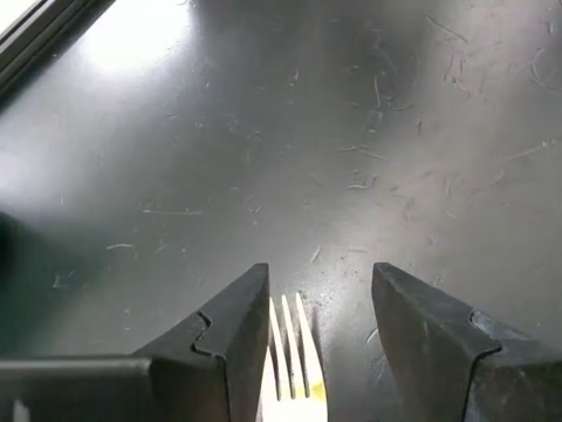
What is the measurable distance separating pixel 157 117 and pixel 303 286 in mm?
151

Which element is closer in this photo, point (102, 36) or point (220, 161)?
point (220, 161)

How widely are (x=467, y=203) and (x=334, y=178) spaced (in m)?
0.066

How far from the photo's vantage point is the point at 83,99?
275 mm

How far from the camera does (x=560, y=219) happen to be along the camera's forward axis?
0.167 meters

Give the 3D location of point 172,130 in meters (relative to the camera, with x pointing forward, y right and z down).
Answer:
(0.242, -0.069, -0.051)

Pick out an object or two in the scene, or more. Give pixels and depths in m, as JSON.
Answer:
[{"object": "gold fork", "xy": [293, 352], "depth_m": 0.167}]

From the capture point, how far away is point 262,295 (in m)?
0.087

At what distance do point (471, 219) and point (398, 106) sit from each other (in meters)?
0.076

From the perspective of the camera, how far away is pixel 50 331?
0.199 meters

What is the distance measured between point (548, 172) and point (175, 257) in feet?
0.623

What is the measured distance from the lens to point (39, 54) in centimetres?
30.8

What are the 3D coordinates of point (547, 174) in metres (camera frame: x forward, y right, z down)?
(0.177, 0.126, -0.017)

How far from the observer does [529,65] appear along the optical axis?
0.671ft

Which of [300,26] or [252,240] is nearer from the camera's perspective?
[252,240]

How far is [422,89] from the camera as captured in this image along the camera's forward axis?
0.214 meters

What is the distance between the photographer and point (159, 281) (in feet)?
0.649

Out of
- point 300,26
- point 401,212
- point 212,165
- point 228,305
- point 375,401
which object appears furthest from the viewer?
point 300,26
